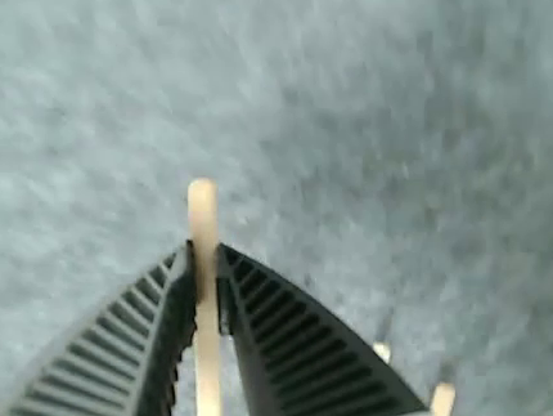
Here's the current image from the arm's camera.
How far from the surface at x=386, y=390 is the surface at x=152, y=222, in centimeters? ~12.8 centimeters
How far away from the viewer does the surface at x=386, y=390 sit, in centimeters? ~8.8 centimeters
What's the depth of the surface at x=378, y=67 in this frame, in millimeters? ~189 millimeters
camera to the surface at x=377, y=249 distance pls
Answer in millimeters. ~187 millimeters
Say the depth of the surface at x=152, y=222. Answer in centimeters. ~19.9 centimeters
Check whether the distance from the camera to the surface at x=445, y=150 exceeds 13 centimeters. yep
